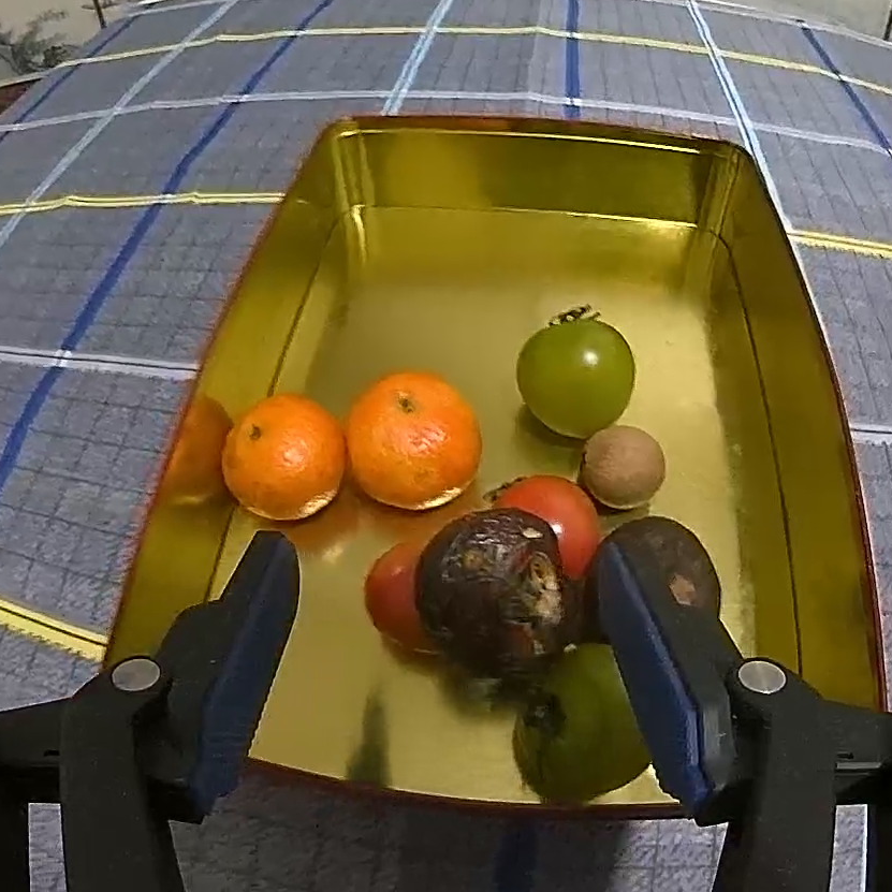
Input: With the origin at the green tomato at x=576, y=366 and x increasing to the left in the image, is the orange at x=415, y=443's x coordinate negative or positive?
Output: positive
Input: In a Cartesian frame with y pointing up over the image, would subtracting the y of the wrinkled dark fruit at x=498, y=609 from the y of the green tomato at x=576, y=366 give a positive or negative number?
Output: positive
Input: Tap the green tomato at x=576, y=366 on its right side, camera view. Does the green tomato at x=576, y=366 end up closer or farther, relative to the orange at x=415, y=443?
Output: closer
Input: If y increases upward from the bottom of the image, is the y of the orange at x=415, y=443 minus the y of the wrinkled dark fruit at x=498, y=609 positive or negative?
Output: positive
